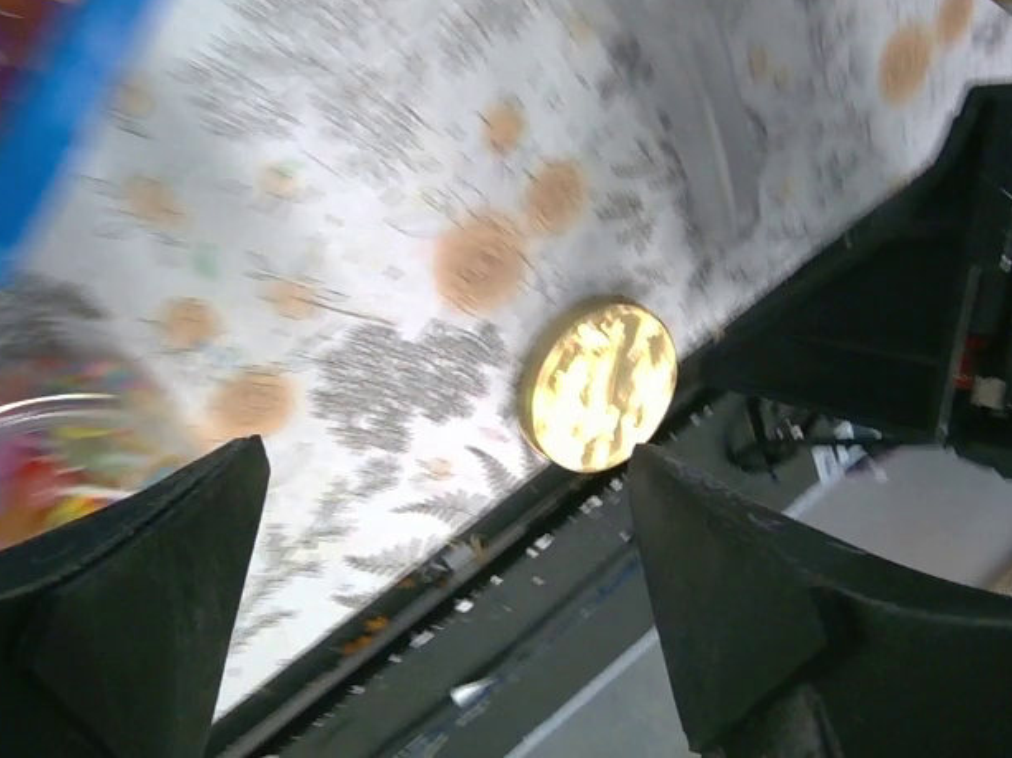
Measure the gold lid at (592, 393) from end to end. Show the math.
Actual span ≈ 8.2 cm
Edges: (558, 463), (637, 305)
Span in pixels = sqrt((637 - 558)^2 + (463 - 305)^2) = 177 px
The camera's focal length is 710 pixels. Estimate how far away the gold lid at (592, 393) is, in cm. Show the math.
Depth = focal length * actual span / span in pixels = 710 * 8.2 / 177 = 32.9 cm
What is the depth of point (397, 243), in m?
0.271
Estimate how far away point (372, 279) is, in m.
0.272
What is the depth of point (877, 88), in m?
0.363
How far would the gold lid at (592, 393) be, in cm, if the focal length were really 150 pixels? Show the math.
Depth = focal length * actual span / span in pixels = 150 * 8.2 / 177 = 6.9 cm
